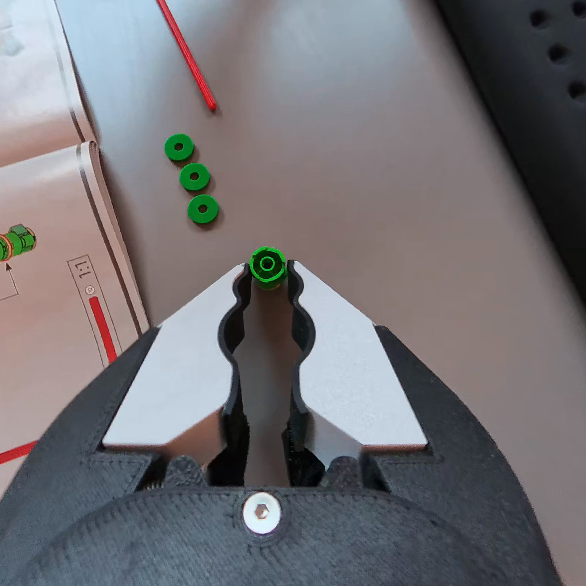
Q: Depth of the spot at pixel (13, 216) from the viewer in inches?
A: 5.7 inches
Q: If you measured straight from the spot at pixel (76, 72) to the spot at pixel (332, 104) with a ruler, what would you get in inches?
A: 5.9 inches
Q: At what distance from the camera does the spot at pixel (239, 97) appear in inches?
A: 6.9 inches
